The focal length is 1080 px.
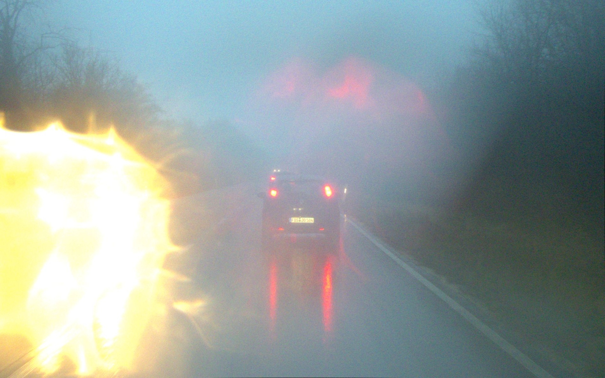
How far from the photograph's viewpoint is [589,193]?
80.4 ft

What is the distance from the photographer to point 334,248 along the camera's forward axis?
868 inches

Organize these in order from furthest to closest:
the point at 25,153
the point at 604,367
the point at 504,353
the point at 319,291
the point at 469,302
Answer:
the point at 25,153 → the point at 319,291 → the point at 469,302 → the point at 504,353 → the point at 604,367

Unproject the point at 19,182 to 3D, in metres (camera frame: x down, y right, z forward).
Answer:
(-0.11, -10.57, 40.53)

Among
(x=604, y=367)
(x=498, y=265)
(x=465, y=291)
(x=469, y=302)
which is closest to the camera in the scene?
(x=604, y=367)

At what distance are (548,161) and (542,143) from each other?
569 millimetres

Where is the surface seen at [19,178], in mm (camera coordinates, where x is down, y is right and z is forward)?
(-238, -10649, 40908)

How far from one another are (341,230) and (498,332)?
39.5 ft

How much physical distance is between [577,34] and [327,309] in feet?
38.0

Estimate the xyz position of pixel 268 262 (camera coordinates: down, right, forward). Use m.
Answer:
(1.55, -0.63, 21.78)

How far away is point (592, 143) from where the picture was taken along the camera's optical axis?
25773mm

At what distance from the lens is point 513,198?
34545 mm

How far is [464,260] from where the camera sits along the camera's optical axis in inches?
729

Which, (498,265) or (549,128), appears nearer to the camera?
(498,265)

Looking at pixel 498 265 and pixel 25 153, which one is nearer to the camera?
pixel 498 265

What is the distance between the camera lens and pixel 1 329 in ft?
33.1

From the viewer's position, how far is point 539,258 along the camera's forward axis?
711 inches

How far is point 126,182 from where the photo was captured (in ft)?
74.5

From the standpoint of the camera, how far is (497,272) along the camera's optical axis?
1565 cm

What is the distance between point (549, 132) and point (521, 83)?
407 centimetres

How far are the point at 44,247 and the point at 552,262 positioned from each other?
10.5 m

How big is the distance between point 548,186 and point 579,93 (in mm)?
2707

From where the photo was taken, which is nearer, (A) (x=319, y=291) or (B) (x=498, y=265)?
(B) (x=498, y=265)
